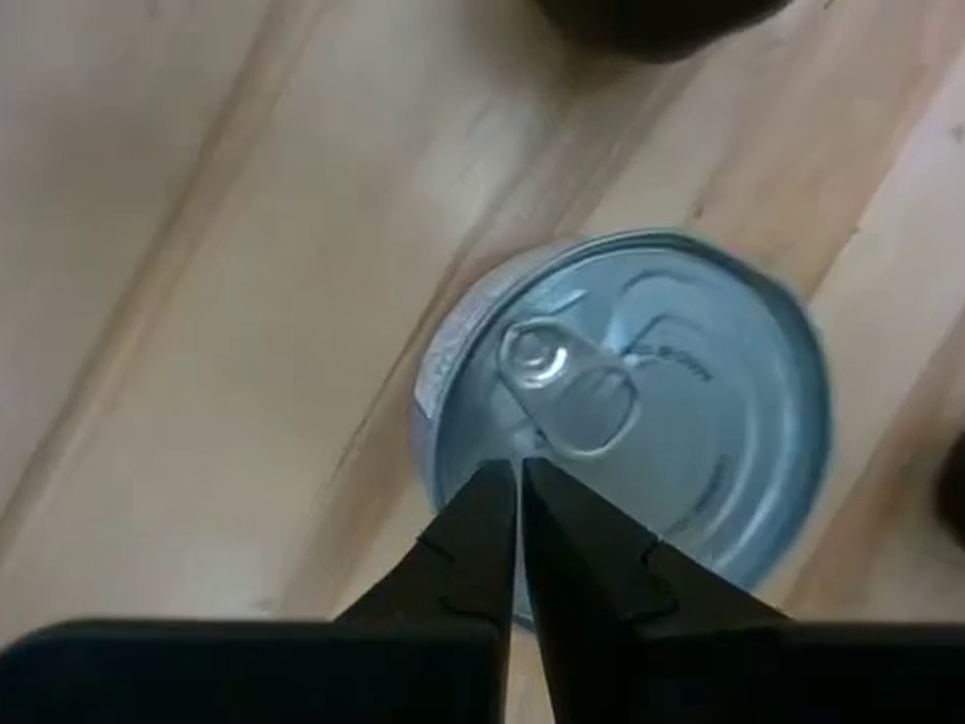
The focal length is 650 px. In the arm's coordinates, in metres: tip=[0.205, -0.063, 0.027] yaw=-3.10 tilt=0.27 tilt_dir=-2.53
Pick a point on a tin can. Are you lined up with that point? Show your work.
Tin can: pixel (626, 423)
Spot straight below the gripper: (491, 447)
Gap right in the image ≈ 0.027 m
Gap up in the image ≈ 0.004 m
Image right, in the arm's axes = (cos(yaw), sin(yaw)) = (cos(-3.10), sin(-3.10)) = (-0.999, -0.042)
Image up, in the arm's axes = (-sin(yaw), cos(yaw)) = (0.042, -0.999)
Move = gap right × image right + gap up × image up = 0.027 × (-0.999, -0.042) + 0.004 × (0.042, -0.999) = (-0.027, -0.005) m
Goal = tip + move = (0.205, -0.063) + (-0.027, -0.005) = (0.178, -0.068) m
Length of the move = √((-0.027)² + (-0.005)²) = 0.027 m
Lined up (within 0.02 m)? 0.027 ≥ 0.02, so no
